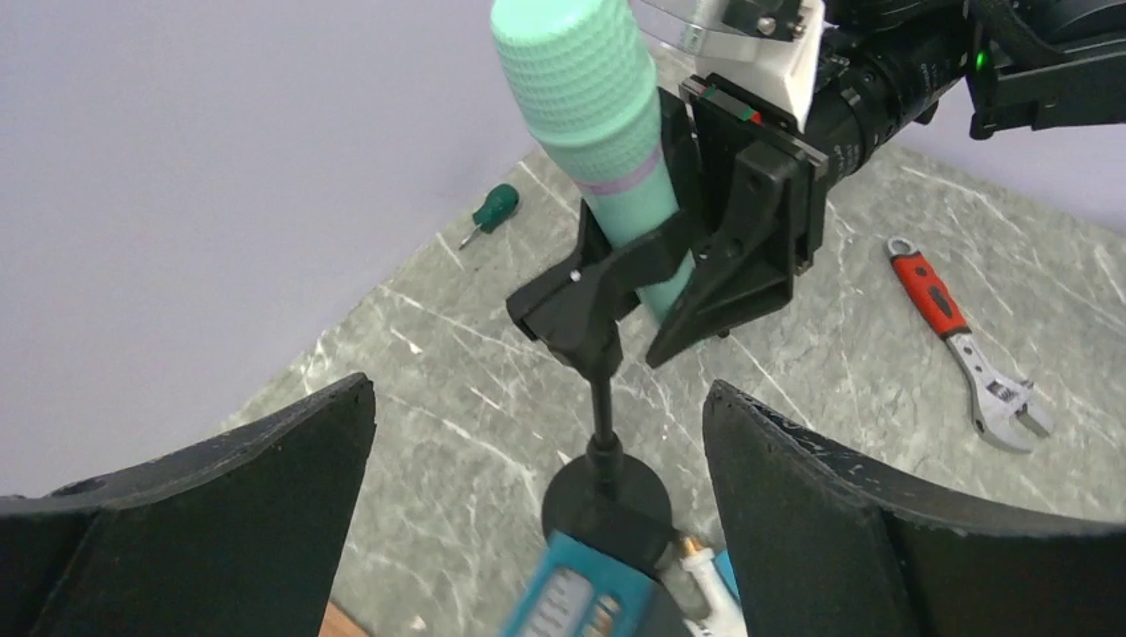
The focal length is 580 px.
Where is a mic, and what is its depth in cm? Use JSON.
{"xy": [576, 60], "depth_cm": 16.0}
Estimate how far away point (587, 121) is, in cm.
17.6
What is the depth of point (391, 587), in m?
0.461
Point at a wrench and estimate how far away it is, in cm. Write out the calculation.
Location: (1003, 397)
Edge pixels: (924, 258), (1028, 452)
Size in the image = √((1028 - 924)² + (452 - 258)²) = 220 px
Actual size ≈ 21.6 cm
Distance from the camera = focal length · actual size / size in the image = 580 · 21.6 / 220 = 56.9 cm
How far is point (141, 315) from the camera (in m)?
0.430
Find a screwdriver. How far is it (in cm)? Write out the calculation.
Location: (502, 199)
Edge pixels: (458, 246), (514, 190)
Size in the image = √((514 - 458)² + (246 - 190)²) = 79 px
Actual size ≈ 9.1 cm
Distance from the camera = focal length · actual size / size in the image = 580 · 9.1 / 79 = 66.8 cm
